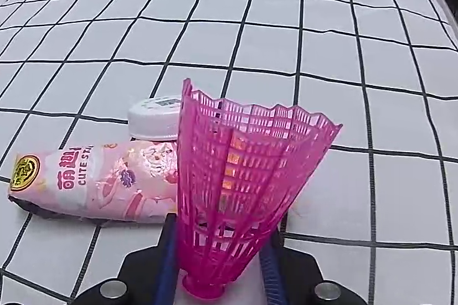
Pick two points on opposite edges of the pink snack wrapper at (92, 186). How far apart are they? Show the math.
Physical size ≈ 3.1 cm
Edges: (91, 219), (94, 145)
Apparent size = √((94 - 91)² + (219 - 145)²) = 74 px
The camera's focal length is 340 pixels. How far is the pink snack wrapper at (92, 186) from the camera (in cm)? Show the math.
Depth = focal length × physical size / apparent size = 340 × 3.1 / 74 = 14.2 cm
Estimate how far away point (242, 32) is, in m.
0.214
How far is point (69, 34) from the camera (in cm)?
23.4
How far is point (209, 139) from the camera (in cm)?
8.0
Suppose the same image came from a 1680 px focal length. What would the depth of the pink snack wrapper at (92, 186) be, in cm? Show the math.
Depth = focal length × physical size / apparent size = 1680 × 3.1 / 74 = 70.4 cm
